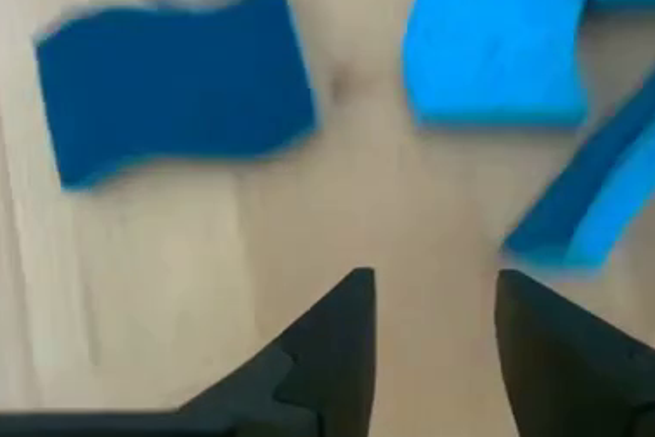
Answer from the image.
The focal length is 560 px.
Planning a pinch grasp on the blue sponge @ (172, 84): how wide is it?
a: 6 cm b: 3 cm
a

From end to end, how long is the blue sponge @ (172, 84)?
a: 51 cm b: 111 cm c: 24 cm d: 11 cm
d

